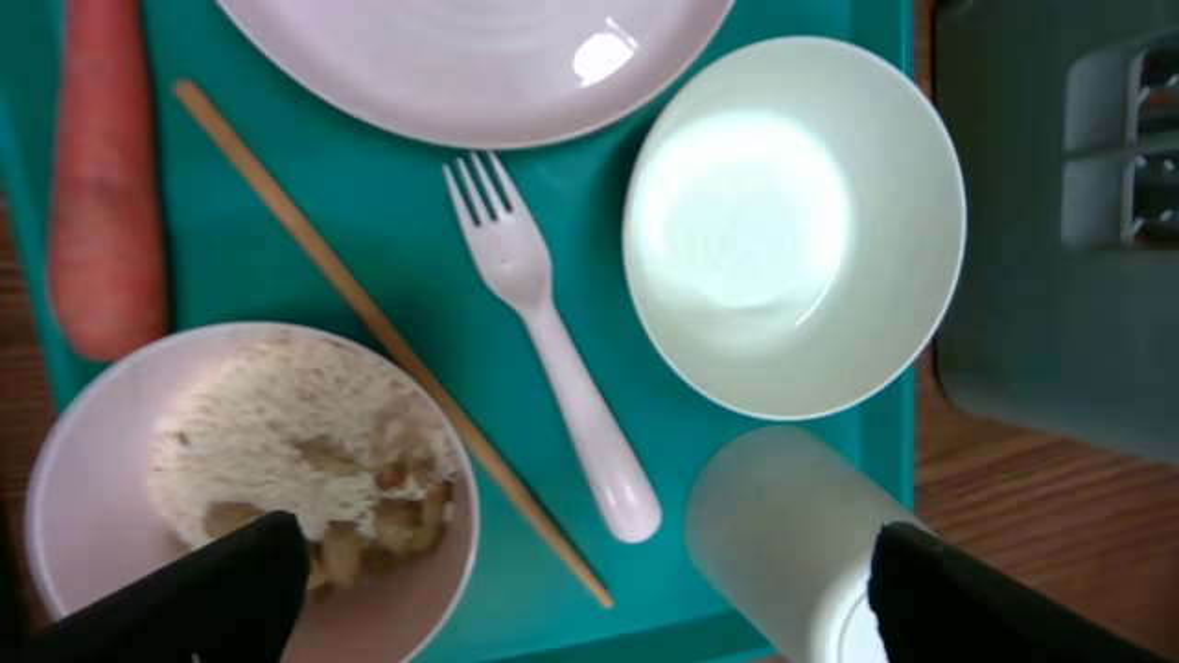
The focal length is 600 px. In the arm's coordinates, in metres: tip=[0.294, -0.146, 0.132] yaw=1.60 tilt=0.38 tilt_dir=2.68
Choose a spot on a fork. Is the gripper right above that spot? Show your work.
Fork: pixel (505, 240)
Spot straight below the gripper: (523, 377)
Offset right in the image ≈ -0.007 m
Offset up in the image ≈ 0.051 m
Image right, in the arm's axes = (cos(yaw), sin(yaw)) = (cos(1.60), sin(1.60)) = (-0.029, 1.000)
Image up, in the arm's axes = (-sin(yaw), cos(yaw)) = (-1.000, -0.029)
Move = offset right * image right + offset up * image up = -0.007 * (-0.029, 1.000) + 0.051 * (-1.000, -0.029) = (-0.051, -0.008) m
Goal = tip + move = (0.294, -0.146) + (-0.051, -0.008) = (0.243, -0.154) m
Length of the move = sqrt((-0.051)^2 + (-0.008)^2) = 0.052 m
Lined up (within 0.02 m)? 0.052 >= 0.02, so no
